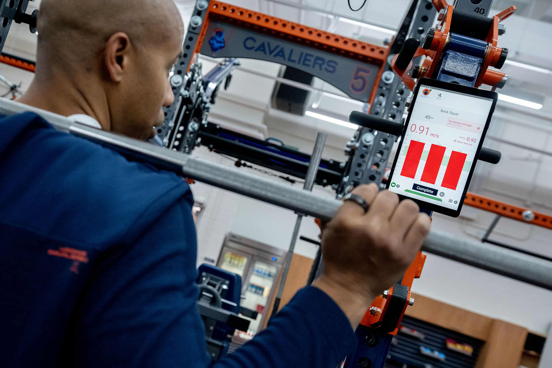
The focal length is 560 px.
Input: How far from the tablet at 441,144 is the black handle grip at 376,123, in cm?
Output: 13.1 centimeters
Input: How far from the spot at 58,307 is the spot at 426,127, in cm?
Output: 73.6 centimeters
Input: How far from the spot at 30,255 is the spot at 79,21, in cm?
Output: 33.8 centimeters
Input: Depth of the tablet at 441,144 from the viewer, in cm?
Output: 105.9 centimeters
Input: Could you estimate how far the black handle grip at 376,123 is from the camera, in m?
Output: 1.103 meters
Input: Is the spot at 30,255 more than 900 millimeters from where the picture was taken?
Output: nope
